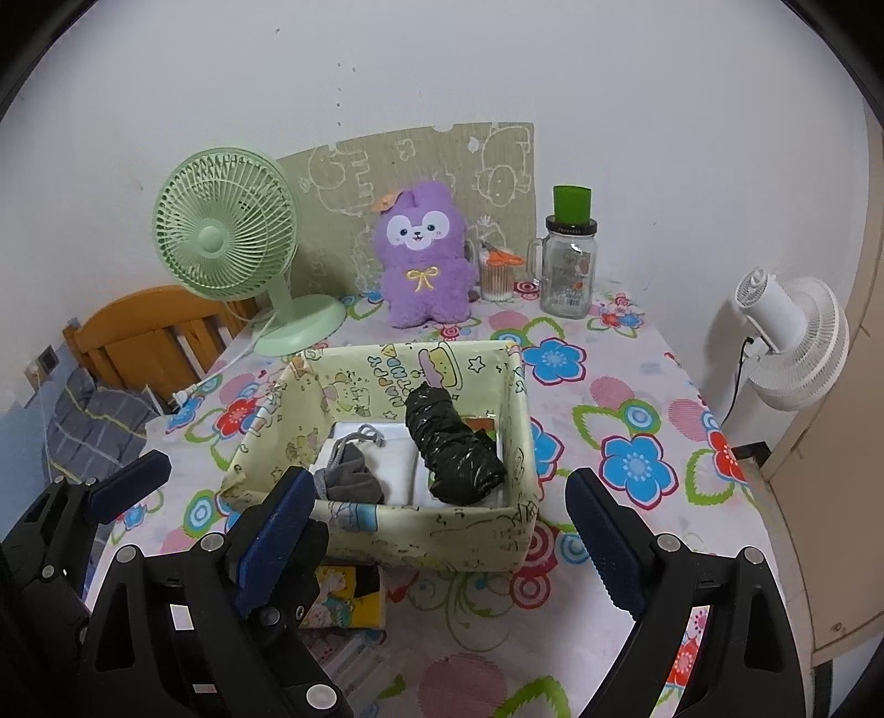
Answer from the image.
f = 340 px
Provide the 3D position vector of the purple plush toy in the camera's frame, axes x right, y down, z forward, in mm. [-15, -138, 455]
